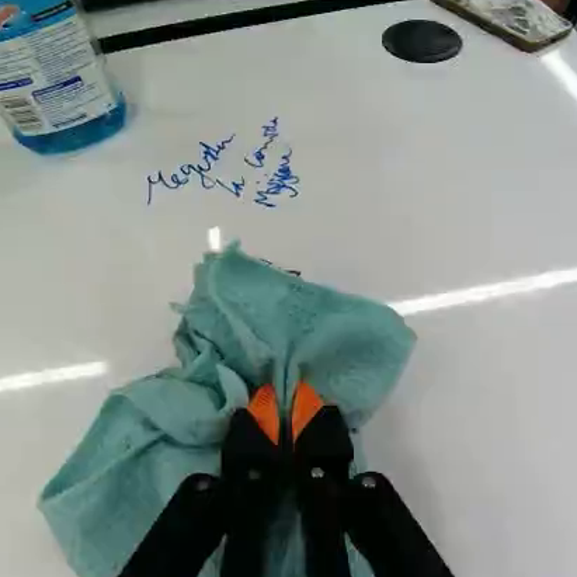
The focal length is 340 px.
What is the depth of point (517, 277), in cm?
25.1
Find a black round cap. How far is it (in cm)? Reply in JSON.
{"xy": [423, 40], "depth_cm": 37.9}
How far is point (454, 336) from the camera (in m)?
0.234
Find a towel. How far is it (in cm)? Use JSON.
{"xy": [135, 461], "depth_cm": 18.1}
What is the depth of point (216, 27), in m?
0.422
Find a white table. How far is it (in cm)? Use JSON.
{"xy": [551, 398], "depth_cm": 21.4}
